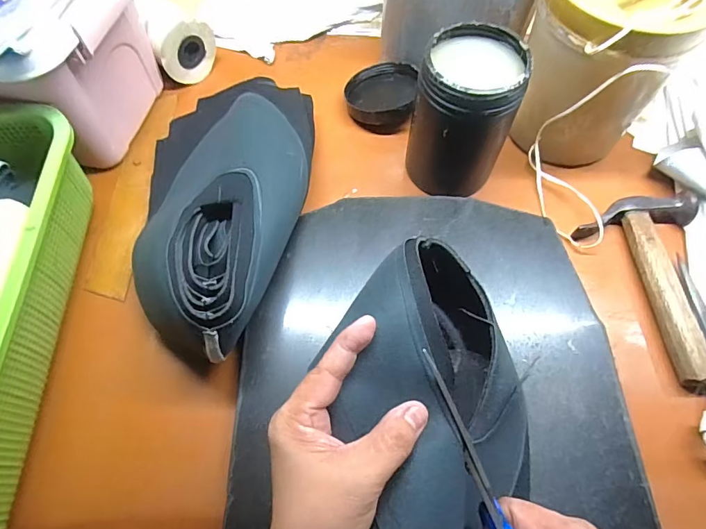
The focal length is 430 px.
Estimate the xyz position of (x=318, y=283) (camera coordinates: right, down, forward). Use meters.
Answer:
(-0.032, 0.018, 0.400)

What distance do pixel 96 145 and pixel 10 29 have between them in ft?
0.49

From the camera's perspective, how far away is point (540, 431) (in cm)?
34.3

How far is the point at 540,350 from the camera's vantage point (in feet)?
1.22

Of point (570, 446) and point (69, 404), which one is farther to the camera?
point (69, 404)

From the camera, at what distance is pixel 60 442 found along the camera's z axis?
1.201 ft

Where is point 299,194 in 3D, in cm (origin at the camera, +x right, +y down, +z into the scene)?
(-5.1, -6.6, 40.9)

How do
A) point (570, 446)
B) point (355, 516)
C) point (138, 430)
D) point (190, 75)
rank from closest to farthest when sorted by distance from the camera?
point (355, 516), point (570, 446), point (138, 430), point (190, 75)

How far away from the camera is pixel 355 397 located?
0.864ft

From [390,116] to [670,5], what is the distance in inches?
10.21

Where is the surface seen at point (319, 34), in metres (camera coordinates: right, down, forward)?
(-0.045, -0.306, 0.576)

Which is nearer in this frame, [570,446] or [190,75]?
[570,446]

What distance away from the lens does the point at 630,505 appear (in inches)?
12.62

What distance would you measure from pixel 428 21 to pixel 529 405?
0.40m

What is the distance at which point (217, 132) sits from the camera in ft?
1.47

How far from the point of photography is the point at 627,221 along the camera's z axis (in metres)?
0.43

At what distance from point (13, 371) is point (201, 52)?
1.300 ft

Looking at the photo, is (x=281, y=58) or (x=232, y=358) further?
(x=281, y=58)

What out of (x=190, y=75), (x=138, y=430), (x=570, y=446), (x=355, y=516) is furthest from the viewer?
(x=190, y=75)

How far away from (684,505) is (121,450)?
0.46 m

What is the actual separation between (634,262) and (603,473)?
20.2 centimetres

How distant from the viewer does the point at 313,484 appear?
0.23 metres

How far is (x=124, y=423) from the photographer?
378 mm
